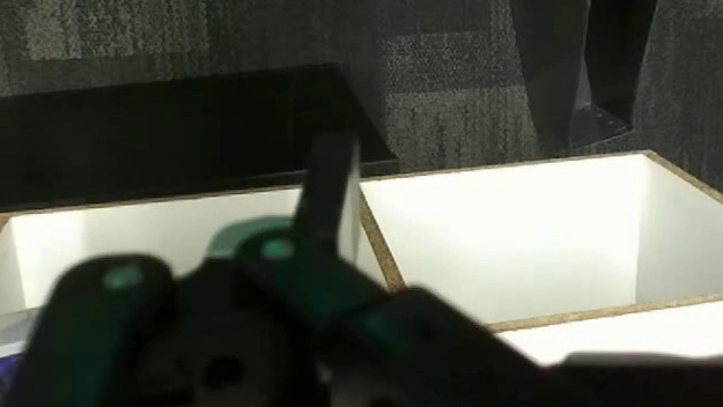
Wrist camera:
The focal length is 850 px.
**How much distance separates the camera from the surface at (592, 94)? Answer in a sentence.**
It's about 1.21 m away.

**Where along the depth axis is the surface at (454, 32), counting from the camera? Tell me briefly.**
Somewhere near 1.25 m.

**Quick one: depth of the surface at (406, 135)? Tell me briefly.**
Close to 1.29 m.

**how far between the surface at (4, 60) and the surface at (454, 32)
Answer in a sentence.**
It comes to 0.63 m.

